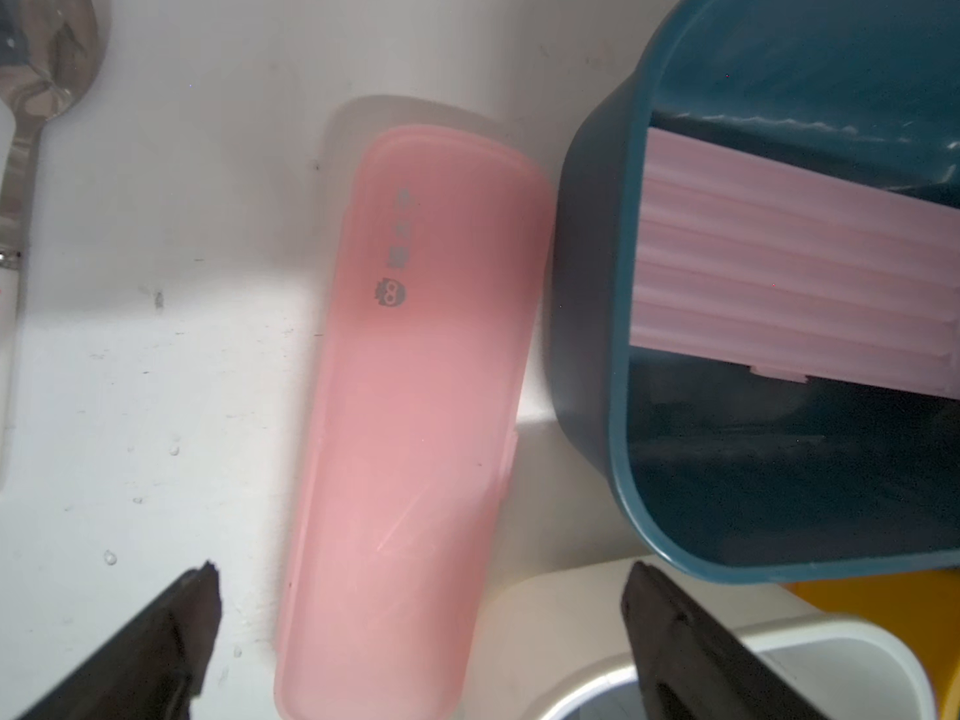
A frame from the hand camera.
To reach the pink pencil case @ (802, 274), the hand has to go right.
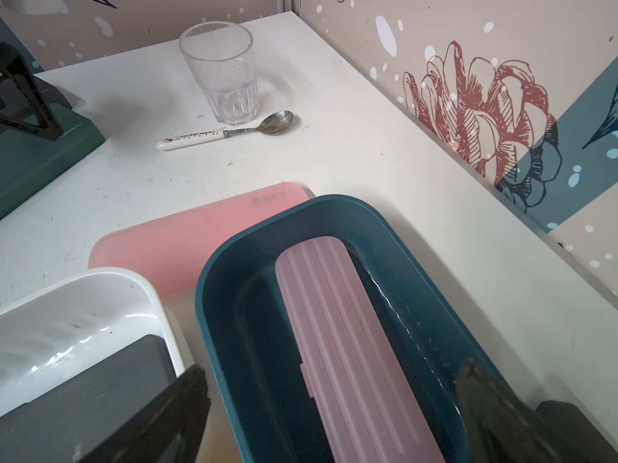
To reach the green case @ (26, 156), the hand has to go left.
